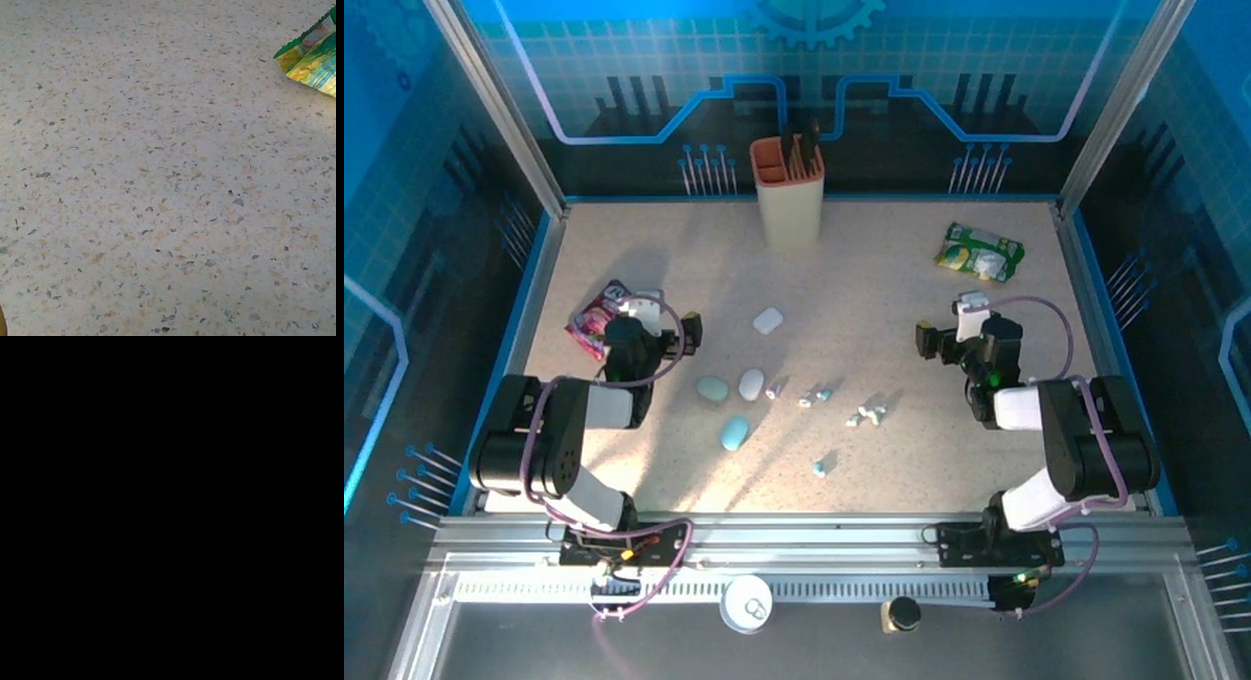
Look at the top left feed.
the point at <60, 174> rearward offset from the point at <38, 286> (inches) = 1.5
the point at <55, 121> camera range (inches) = 9.6
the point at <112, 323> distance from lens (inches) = 6.5
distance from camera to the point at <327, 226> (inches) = 7.4
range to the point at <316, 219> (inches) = 7.5
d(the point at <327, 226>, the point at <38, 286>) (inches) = 5.2
